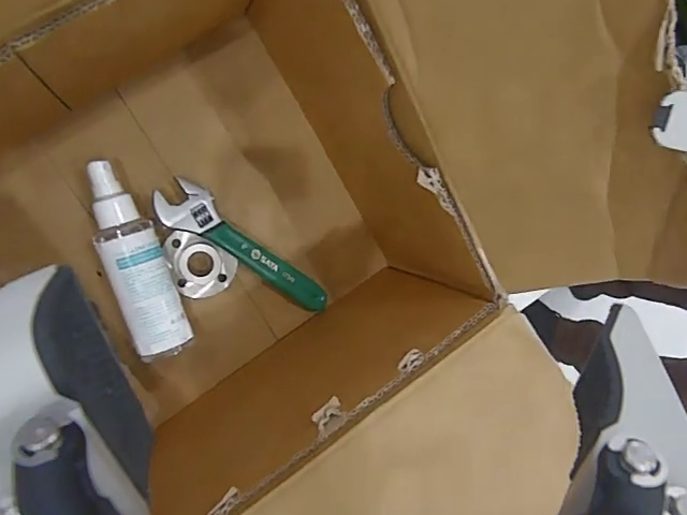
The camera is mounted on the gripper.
How much is the width of the spray bottle located at (137, 283)? Give it in centimeters. Answer in a sentence.
Answer:
From the image, the width of the spray bottle located at (137, 283) is estimated at 4.1 centimeters.
The spray bottle located at (137, 283) or the open box located at (347, 67), which one's closer? Answer in a sentence.
Answer:
In the comparison between the open box located at (347, 67) and the spray bottle located at (137, 283), the closer to the camera is the open box.
The spray bottle located at (137, 283): how long? Give it in centimeters. Answer in a sentence.
Answer:
Judging from the image, the spray bottle located at (137, 283) is about 13.8 centimeters long.
